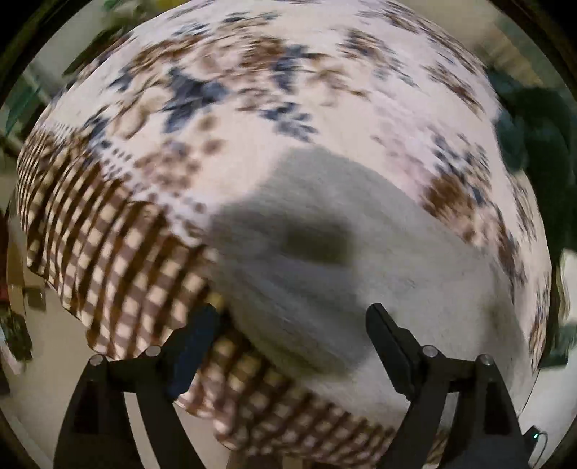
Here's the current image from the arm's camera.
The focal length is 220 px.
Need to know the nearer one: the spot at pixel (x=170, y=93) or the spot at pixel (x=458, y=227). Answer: the spot at pixel (x=170, y=93)
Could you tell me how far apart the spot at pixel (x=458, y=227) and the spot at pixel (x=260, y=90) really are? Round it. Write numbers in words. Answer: thirty-two centimetres
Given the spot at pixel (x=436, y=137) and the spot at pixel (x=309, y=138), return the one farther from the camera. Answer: the spot at pixel (x=436, y=137)
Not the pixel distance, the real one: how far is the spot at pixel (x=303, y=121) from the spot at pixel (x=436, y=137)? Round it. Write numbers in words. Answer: twenty-three centimetres
